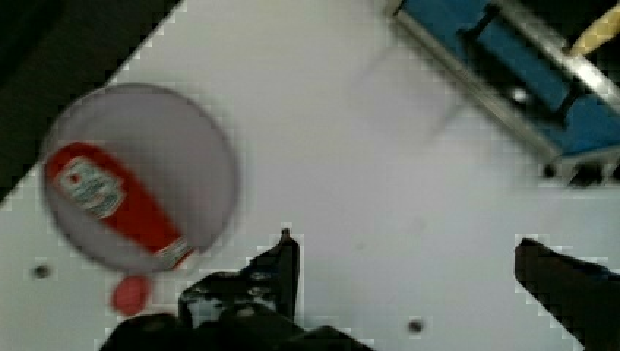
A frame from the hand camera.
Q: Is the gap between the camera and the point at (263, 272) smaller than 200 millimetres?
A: yes
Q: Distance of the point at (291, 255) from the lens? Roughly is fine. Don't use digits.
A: one hundred forty-three millimetres
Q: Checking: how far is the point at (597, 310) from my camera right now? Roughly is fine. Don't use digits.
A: one hundred twenty-one millimetres
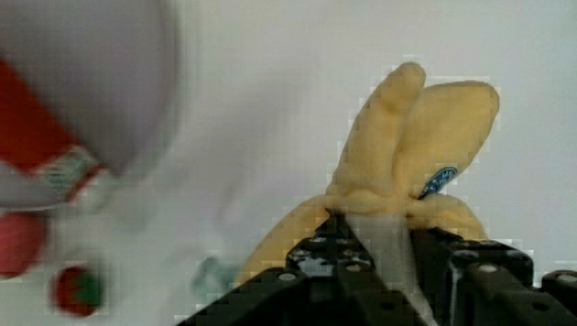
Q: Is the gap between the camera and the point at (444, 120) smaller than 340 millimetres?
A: yes
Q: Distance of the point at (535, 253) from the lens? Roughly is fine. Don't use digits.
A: three hundred twenty millimetres
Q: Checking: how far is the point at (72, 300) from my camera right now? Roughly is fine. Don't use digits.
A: three hundred twenty-nine millimetres
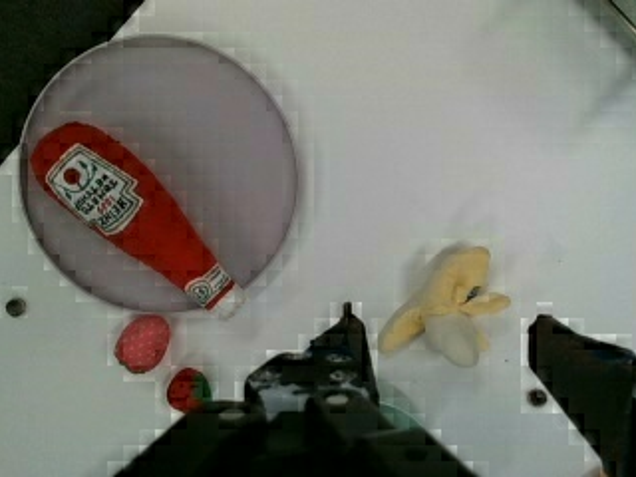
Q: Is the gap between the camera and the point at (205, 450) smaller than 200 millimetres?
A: yes
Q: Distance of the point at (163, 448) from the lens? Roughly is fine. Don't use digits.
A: ninety-six millimetres
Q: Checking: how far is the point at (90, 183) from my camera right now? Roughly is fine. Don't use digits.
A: four hundred ninety-six millimetres
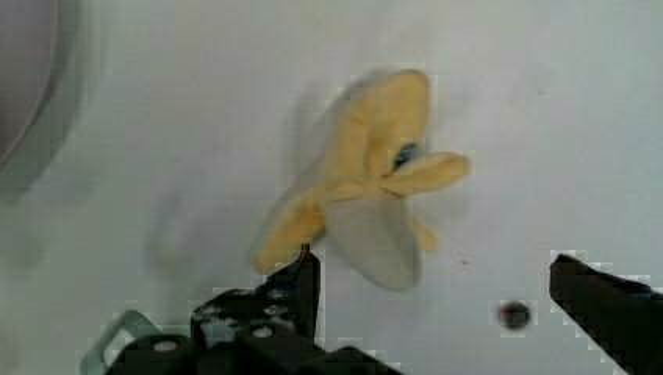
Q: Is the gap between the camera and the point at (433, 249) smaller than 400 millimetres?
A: yes
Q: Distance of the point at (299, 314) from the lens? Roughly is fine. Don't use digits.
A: one hundred fourteen millimetres
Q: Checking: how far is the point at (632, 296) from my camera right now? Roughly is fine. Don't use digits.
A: one hundred twenty-seven millimetres
